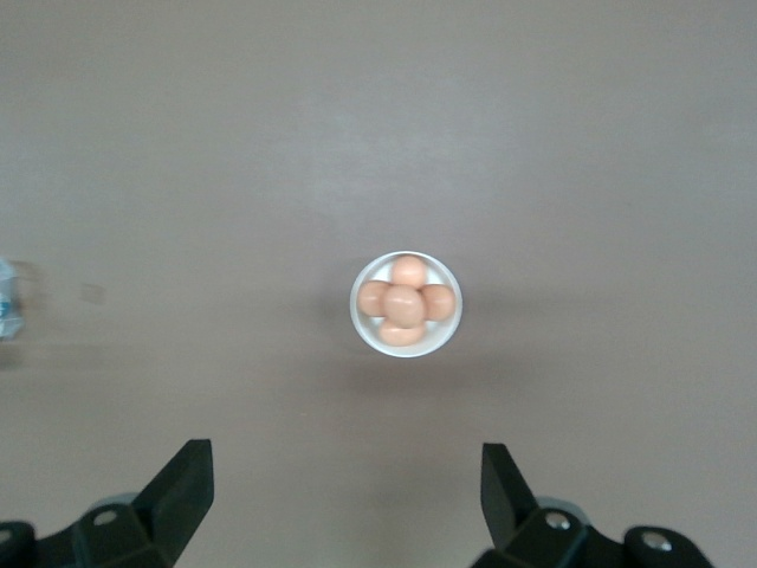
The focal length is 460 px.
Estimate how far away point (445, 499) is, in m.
0.59
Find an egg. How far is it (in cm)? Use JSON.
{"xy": [408, 271], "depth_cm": 49.6}
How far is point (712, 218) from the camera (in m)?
0.52
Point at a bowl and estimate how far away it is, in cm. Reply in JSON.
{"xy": [440, 331], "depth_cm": 51.8}
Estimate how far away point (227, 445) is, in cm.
59.3
